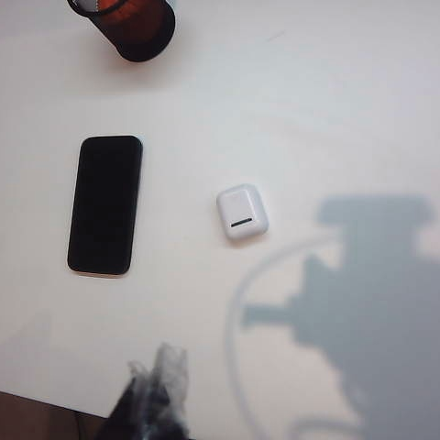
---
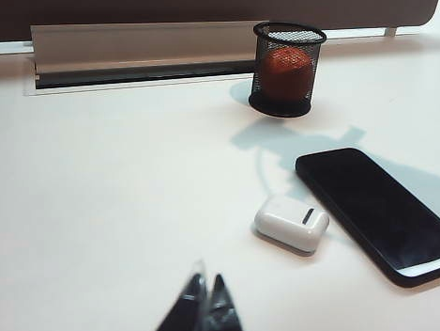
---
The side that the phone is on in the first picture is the left.
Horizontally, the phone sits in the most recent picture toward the right.
